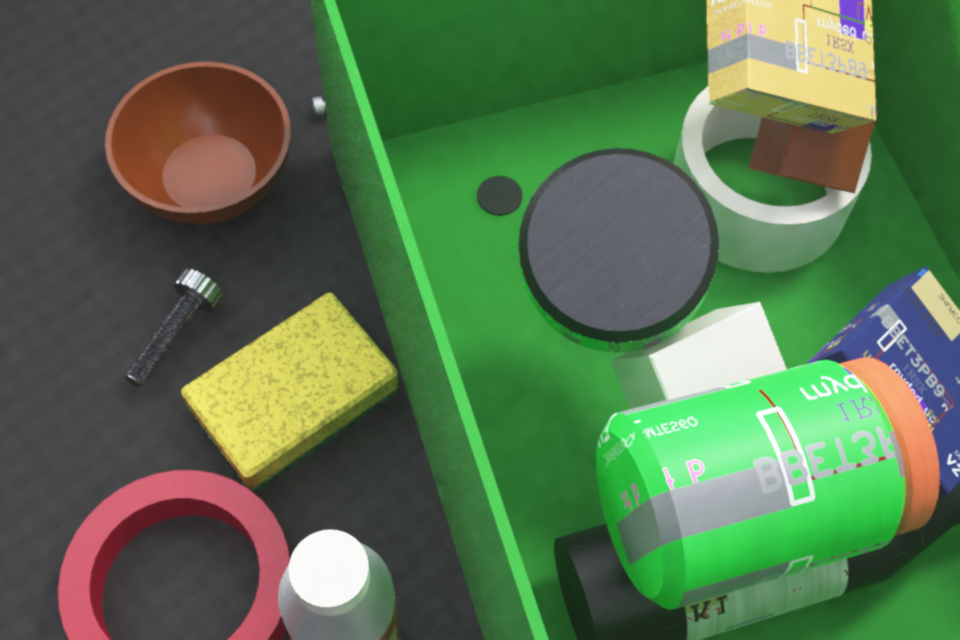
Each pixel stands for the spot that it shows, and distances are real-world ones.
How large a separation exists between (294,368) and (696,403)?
0.22 metres

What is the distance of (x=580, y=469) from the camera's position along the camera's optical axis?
25.37 inches

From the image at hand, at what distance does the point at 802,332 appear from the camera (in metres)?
0.68

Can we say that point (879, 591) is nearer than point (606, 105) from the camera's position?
Yes

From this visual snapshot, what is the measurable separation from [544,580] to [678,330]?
136 millimetres

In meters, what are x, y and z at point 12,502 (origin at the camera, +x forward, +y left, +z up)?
(0.635, 0.224, -0.088)

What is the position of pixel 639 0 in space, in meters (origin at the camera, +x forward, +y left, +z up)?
(0.694, -0.084, 0.168)

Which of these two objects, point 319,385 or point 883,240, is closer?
point 319,385

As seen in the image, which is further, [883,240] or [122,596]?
[883,240]

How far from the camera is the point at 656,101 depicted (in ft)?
2.46

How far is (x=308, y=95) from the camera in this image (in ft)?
2.46

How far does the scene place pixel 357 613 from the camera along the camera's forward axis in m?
0.52

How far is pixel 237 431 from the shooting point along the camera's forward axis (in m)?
0.63

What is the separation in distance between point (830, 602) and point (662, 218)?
0.20 meters

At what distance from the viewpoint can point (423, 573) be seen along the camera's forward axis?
0.62 m

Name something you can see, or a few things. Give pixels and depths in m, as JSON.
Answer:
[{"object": "sponge", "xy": [291, 391], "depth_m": 0.638}, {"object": "bolt", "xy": [191, 299], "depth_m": 0.670}]

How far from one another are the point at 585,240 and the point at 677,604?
6.16 inches

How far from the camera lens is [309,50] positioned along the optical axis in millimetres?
765
